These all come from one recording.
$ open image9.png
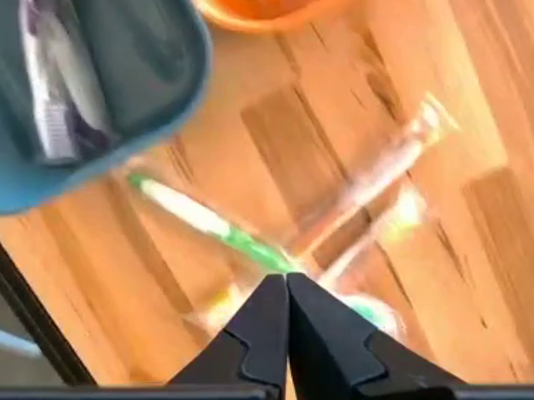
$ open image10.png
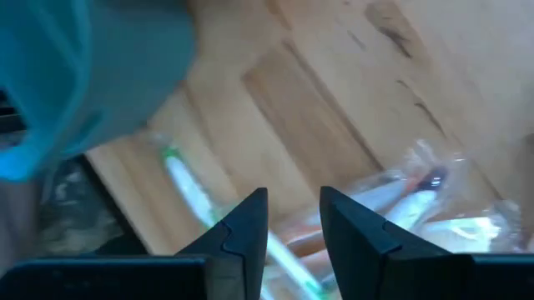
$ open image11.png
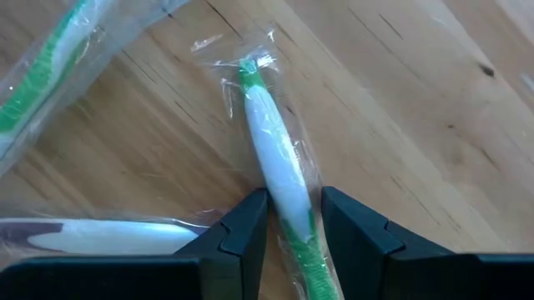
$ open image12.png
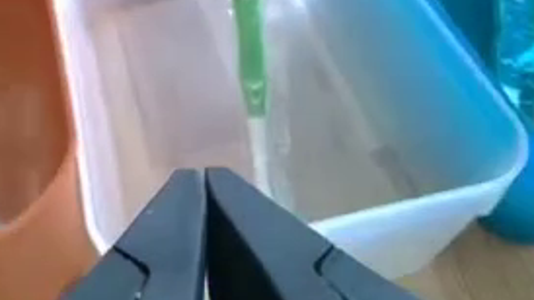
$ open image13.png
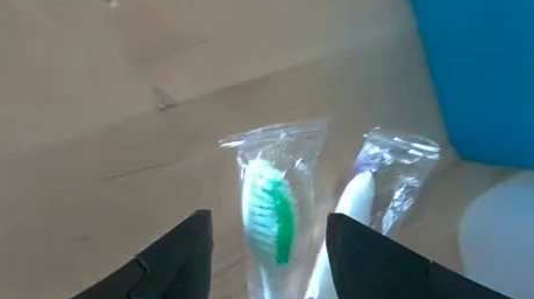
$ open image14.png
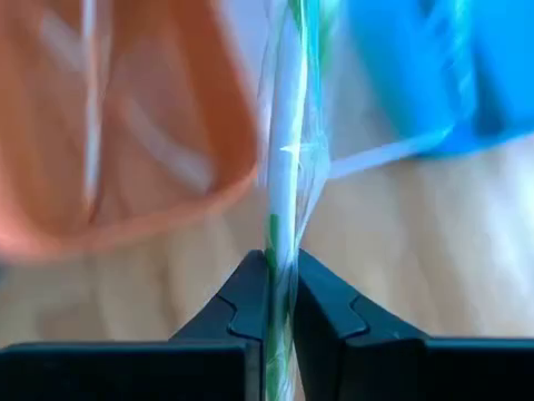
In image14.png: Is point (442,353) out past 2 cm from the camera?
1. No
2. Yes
2
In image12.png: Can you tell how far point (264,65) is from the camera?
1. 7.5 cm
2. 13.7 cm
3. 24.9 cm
3
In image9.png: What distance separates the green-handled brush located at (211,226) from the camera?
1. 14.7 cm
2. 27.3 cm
2
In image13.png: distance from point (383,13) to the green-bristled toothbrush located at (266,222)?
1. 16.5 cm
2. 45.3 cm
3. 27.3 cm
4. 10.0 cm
4
